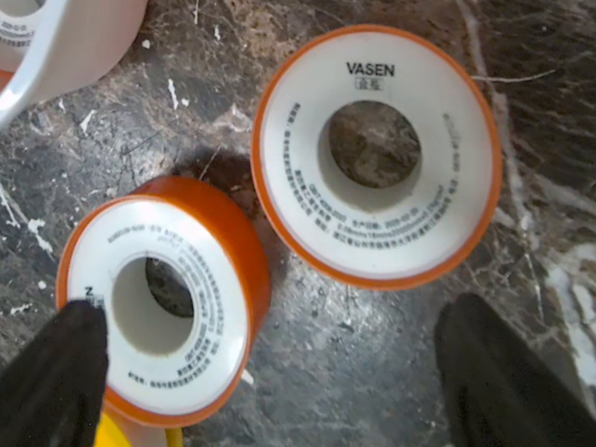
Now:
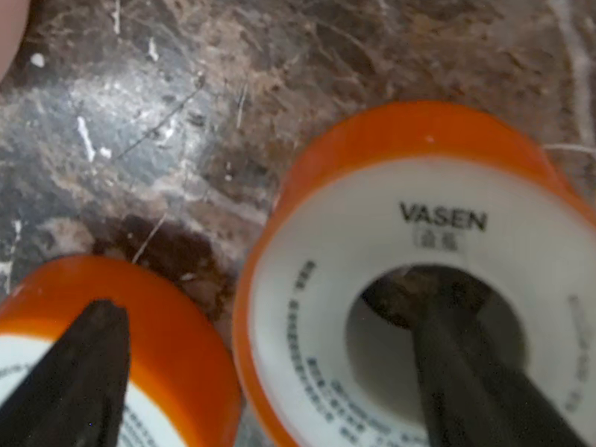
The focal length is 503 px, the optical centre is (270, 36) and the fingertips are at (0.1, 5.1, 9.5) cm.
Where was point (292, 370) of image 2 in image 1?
[286, 180]
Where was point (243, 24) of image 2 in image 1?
[271, 13]
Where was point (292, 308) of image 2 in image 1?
[286, 136]
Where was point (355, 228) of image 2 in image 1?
[321, 80]
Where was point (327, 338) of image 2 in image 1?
[306, 155]
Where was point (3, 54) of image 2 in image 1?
[131, 30]
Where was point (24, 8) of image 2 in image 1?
[144, 8]
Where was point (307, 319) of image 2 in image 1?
[295, 142]
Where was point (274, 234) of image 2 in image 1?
[273, 90]
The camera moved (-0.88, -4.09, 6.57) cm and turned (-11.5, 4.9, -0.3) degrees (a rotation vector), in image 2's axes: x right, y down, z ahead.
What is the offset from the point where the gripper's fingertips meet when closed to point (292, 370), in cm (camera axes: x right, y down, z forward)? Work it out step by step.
Match in image 1: (286, 180)
Lens distortion: small
Without the rotation = (286, 180) rotated by (11.5, -4.9, 0.3) degrees = (243, 75)
Shift in y = 75 − 370 = -295 px
Pixels from centre = 75 − 36 = 39 px
Depth = (focal length × move down − pixels from centre × move ahead) ÷ shift = (503 × (-4.09) − 39 × 6.57) ÷ (-295) = (-2057.27 − 256.23) ÷ (-295) = -2313.5 ÷ (-295) = 7.8 cm
Right of the camera ≈ 0.3 cm
Down from the camera ≈ 4.9 cm
Offset = (right, down, depth) − fingertips = (0.3, 4.9, 7.8) − (0.1, 5.1, 9.5) = (0.2, -0.2, -1.7) cm
Would the fingertips close on that exact spot? yes
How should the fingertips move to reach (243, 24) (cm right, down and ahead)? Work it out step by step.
Match in image 1: (271, 13)
Lens distortion: small
Without the rotation = (271, 13) rotated by (11.5, -4.9, 0.3) degrees = (228, -91)
Shift in y = -91 − 24 = -115 px
Pixels from centre = -91 − 36 = -127 px
Depth = (focal length × move down − pixels from centre × move ahead) ÷ shift = (503 × (-4.09) − (-127) × 6.57) ÷ (-115) = (-2057.27 − (-834.39)) ÷ (-115) = -1222.88 ÷ (-115) = 10.6 cm
Right of the camera = (x − centre x) × depth ÷ focal length = (243 − 270) × 10.6 ÷ 503 = -0.6 cm
Down from the camera = (y − centre y) × depth ÷ focal length = (24 − 36) × 10.6 ÷ 503 = -0.3 cm
Offset = (right, down, depth) − fingertips = (-0.6, -0.3, 10.6) − (0.1, 5.1, 9.5) = (-0.7, -5.4, 1.1) cm
Would the fingertips close on that exact spot? no
